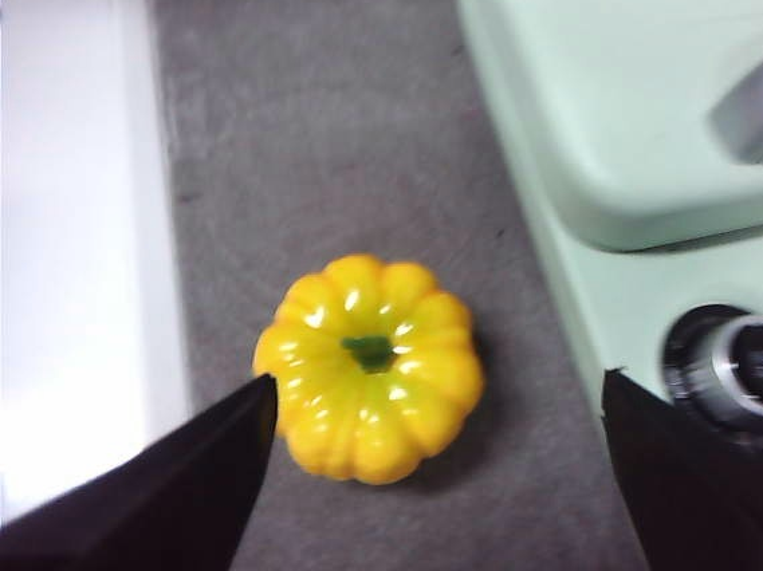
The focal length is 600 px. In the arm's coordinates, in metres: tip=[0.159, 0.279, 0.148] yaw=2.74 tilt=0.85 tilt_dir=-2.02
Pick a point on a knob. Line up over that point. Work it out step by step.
Knob: pixel (748, 377)
Going straight down, the gripper lands at: (426, 458)
Error right in the image ≈ 0.095 m
Error up in the image ≈ 0.020 m
Image right, in the arm's axes = (cos(yaw), sin(yaw)) = (cos(2.74), sin(2.74)) = (-0.920, 0.391)
Image up, in the arm's axes = (-sin(yaw), cos(yaw)) = (-0.391, -0.920)
Move = error right × image right + error up × image up = 0.095 × (-0.920, 0.391) + 0.020 × (-0.391, -0.920) = (-0.095, 0.019) m
New position = tip + move = (0.159, 0.279) + (-0.095, 0.019) = (0.064, 0.298) m
Length of the move = √((-0.095)² + 0.019²) = 0.097 m
Lined up already (within 0.02 m)? 0.097 ≥ 0.02, so no
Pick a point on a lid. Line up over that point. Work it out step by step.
Lid: pixel (636, 38)
Going straight down, the gripper lands at: (426, 458)
Error right in the image ≈ 0.070 m
Error up in the image ≈ 0.134 m
Image right, in the arm's axes = (cos(yaw), sin(yaw)) = (cos(2.74), sin(2.74)) = (-0.920, 0.391)
Image up, in the arm's axes = (-sin(yaw), cos(yaw)) = (-0.391, -0.920)
Move = error right × image right + error up × image up = 0.070 × (-0.920, 0.391) + 0.134 × (-0.391, -0.920) = (-0.117, -0.096) m
New position = tip + move = (0.159, 0.279) + (-0.117, -0.096) = (0.042, 0.183) m
Length of the move = √((-0.117)² + (-0.096)²) = 0.151 m
Lined up already (within 0.02 m)? 0.151 ≥ 0.02, so no
